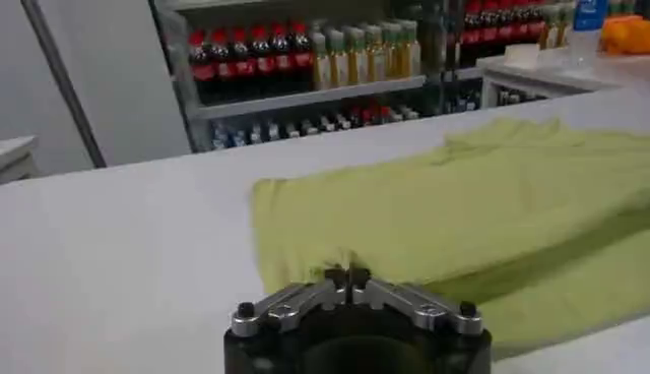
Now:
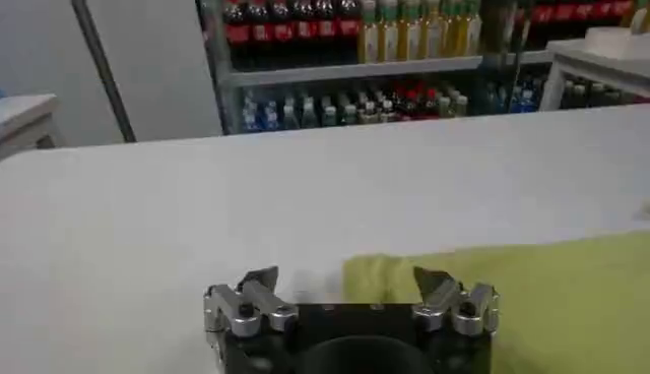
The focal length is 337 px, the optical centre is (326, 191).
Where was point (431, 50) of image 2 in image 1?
[379, 74]
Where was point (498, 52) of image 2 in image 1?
[437, 71]
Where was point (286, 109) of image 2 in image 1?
[254, 136]
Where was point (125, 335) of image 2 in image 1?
[108, 292]
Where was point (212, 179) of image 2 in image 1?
[178, 187]
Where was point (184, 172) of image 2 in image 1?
[154, 184]
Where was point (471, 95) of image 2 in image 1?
[421, 110]
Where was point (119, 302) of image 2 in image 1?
[102, 273]
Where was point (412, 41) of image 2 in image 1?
[362, 67]
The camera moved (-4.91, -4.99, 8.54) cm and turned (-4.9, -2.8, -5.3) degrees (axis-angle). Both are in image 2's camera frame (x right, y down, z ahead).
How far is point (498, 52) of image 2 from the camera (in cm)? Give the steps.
Same point in image 1: (437, 71)
Lens distortion: small
Without the rotation = (437, 71) rotated by (4.9, 2.8, 5.3) degrees = (472, 47)
Shift in x = 472 - 498 = -26 px
Pixels from centre = 472 - 326 = 146 px
Depth = (focal length · move right - pixels from centre · move ahead) / shift = (337 · (-4.91) - 146 · 8.54) / (-26) = (-1654.67 - 1246.84) / (-26) = -2901.51 / (-26) = 111.6 cm
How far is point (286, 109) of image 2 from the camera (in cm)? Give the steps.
Same point in image 1: (254, 136)
Lens distortion: small
Without the rotation = (254, 136) rotated by (4.9, 2.8, 5.3) degrees = (277, 101)
Shift in x = 277 - 286 = -9 px, too small to triangulate
Depth by eye ≈ 119.1 cm
